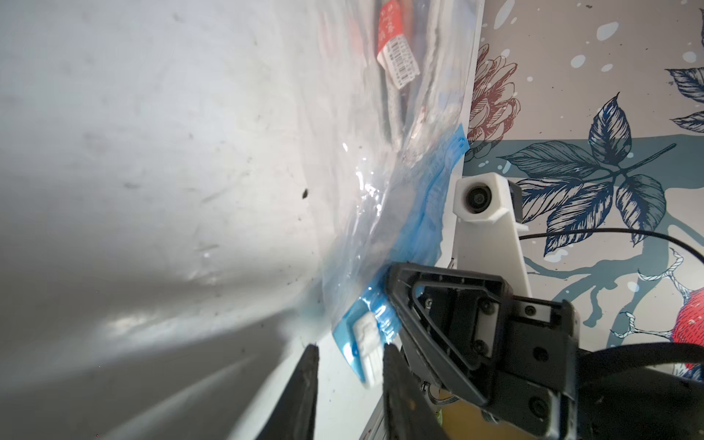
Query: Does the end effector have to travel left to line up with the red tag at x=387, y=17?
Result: no
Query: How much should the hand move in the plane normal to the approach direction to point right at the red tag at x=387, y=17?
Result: right by 1.9 centimetres, up by 11.5 centimetres
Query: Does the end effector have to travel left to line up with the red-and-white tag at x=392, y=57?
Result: no
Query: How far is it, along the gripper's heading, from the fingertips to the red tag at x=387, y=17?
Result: approximately 9.1 centimetres
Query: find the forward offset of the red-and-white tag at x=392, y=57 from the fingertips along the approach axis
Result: approximately 9.4 centimetres
